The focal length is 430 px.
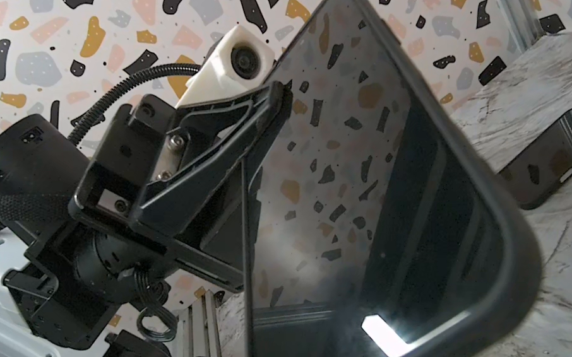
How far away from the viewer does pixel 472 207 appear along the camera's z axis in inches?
2.90

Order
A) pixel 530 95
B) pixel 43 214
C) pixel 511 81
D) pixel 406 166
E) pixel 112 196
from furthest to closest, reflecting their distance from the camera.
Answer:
pixel 511 81 → pixel 530 95 → pixel 43 214 → pixel 112 196 → pixel 406 166

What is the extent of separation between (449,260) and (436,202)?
0.012 meters

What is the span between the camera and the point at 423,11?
2.453 feet

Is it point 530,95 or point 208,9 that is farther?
point 208,9

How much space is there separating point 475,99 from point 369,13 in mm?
633

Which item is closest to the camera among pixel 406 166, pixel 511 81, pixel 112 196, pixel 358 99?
pixel 406 166

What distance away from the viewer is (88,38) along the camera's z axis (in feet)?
2.141

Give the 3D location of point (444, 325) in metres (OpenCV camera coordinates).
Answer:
(0.026, 0.023, 0.069)

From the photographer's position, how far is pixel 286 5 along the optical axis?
70.3 cm

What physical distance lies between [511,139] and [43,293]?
1.797ft

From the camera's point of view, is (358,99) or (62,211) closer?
(358,99)

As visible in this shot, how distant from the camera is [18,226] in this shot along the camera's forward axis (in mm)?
257

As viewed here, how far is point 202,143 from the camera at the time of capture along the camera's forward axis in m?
0.215

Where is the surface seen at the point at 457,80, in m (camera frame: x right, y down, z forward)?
(0.314, -0.168, 0.785)

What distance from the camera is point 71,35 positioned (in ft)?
2.123

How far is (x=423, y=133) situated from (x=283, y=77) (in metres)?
0.097

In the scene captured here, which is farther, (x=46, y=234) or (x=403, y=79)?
(x=46, y=234)

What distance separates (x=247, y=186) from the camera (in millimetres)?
166

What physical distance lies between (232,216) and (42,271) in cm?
17.0

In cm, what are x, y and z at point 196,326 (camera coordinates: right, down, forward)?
(-14.5, 22.6, 68.6)

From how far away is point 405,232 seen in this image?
8.5 centimetres

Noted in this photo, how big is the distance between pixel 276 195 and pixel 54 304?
0.228 meters
